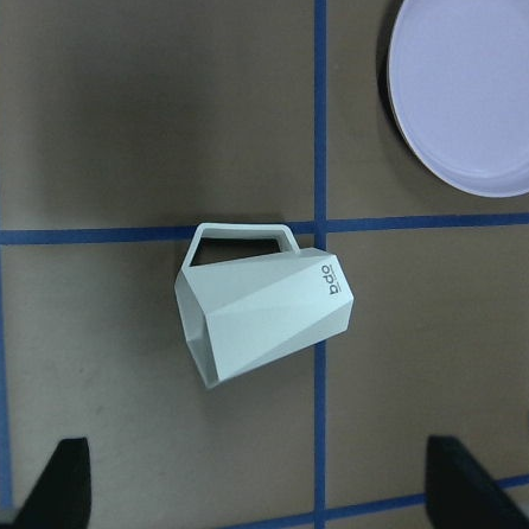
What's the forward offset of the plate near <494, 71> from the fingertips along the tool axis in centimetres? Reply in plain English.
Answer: Counting only the direction the gripper points, the plate near <494, 71> is ahead of the jaw tips by 30.5 cm.
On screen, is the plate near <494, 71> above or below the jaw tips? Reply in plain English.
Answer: The plate near <494, 71> appears above the jaw tips in the picture.
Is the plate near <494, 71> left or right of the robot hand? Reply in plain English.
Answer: Measured against the claw, the plate near <494, 71> lies right.
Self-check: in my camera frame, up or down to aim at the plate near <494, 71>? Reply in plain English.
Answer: For pointing at the plate near <494, 71>, the required shift in the wrist image is up.
